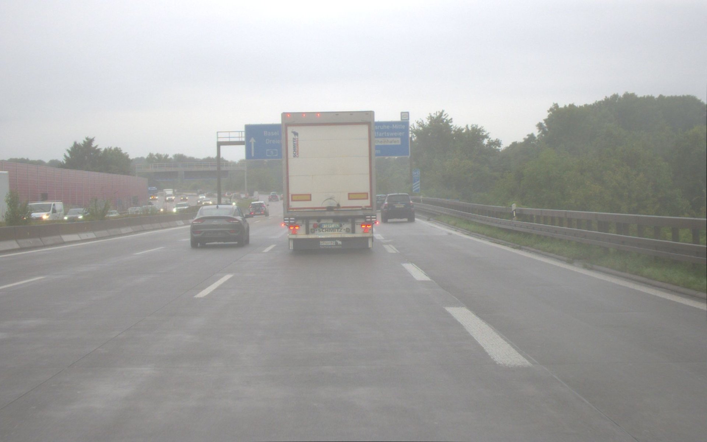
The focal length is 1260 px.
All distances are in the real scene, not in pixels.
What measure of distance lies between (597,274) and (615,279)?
1.30 metres

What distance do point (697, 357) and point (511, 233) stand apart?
1227 inches

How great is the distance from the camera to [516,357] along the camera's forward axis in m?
12.1

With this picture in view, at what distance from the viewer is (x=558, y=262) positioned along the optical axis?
29527 millimetres

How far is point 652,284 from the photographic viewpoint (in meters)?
22.0

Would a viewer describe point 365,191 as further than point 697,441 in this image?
Yes

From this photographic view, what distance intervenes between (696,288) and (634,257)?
6.09m

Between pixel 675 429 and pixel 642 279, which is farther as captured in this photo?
pixel 642 279

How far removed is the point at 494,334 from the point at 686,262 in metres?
10.0

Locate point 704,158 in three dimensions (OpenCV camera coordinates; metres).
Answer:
(20.30, -3.33, 72.36)

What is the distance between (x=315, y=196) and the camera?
34213 millimetres

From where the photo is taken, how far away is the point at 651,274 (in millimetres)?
23004

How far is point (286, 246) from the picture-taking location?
34210 mm

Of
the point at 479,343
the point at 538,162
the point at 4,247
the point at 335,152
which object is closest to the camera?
the point at 479,343

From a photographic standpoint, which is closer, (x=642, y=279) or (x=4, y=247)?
(x=642, y=279)

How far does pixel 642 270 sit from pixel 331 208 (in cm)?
1231

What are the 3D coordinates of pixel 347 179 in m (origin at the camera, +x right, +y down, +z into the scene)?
(-0.09, -0.99, 34.23)

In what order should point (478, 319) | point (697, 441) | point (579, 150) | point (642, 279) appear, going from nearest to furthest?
1. point (697, 441)
2. point (478, 319)
3. point (642, 279)
4. point (579, 150)

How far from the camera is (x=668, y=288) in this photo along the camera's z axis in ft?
69.6

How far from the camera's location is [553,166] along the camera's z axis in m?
65.0

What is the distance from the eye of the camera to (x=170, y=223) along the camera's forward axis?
7708 centimetres

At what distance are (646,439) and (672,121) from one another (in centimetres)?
6927

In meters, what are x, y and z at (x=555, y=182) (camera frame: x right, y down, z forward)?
(10.46, -1.74, 64.70)
